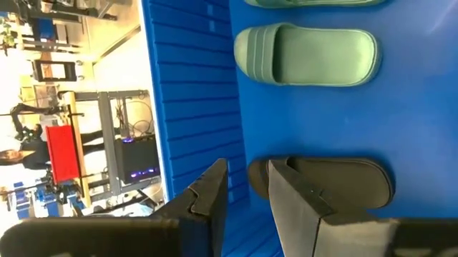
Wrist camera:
1. 15 cm wide hole, the sage green slide at column 288, row 54 pass or not
Write 1 for yes and 0 for no.
1
2. Straight-line distance, the sage green slide at column 288, row 54 to the wide strap at column 261, row 36? In cm, please. Reply in plain English.
Estimated: 5.5 cm.
3. What depth would a depth sensor at the camera report for the sage green slide at column 288, row 54? In cm, please. Reply in plain English.
About 38.1 cm from the camera.
